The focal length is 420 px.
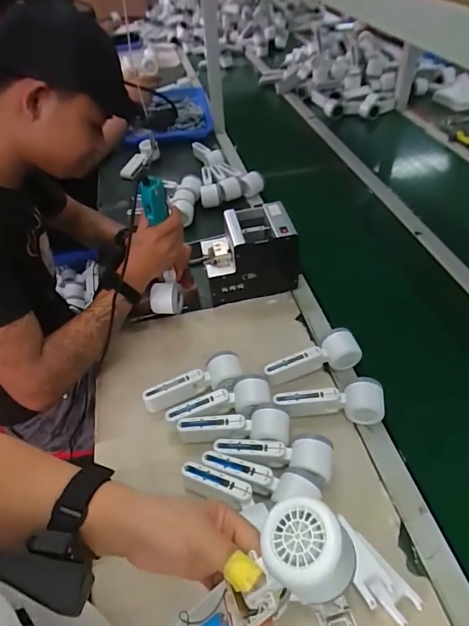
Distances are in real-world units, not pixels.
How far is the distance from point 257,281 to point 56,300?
454 mm

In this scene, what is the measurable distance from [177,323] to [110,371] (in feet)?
0.501

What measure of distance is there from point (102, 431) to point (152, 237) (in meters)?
0.325

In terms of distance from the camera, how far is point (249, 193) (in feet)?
3.488

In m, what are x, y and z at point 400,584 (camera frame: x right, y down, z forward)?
(0.195, 0.319, 0.498)

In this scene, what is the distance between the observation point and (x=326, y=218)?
103.1 centimetres

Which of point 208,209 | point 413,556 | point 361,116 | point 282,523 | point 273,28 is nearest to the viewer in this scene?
point 282,523

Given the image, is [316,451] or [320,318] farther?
[320,318]

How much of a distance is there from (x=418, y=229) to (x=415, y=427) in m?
0.513

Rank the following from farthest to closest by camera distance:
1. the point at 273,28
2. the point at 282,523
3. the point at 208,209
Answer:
the point at 273,28, the point at 208,209, the point at 282,523

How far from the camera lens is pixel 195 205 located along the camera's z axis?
3.457 feet

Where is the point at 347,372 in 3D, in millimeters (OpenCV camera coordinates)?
(191, 100, 709)

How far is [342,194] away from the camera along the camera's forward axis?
998mm

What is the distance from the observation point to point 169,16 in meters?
1.679

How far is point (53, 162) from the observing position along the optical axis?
64.8 cm

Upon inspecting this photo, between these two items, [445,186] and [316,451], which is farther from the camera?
[445,186]

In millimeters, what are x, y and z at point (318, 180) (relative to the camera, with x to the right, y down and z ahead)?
(209, -330, 1035)

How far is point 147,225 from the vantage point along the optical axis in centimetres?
68.5

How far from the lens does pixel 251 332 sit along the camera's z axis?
2.554ft

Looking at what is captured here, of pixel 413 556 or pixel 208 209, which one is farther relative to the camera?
pixel 208 209

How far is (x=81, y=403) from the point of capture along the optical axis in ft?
2.736

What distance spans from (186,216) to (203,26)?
1077 millimetres

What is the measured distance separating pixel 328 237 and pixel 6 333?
0.745 metres
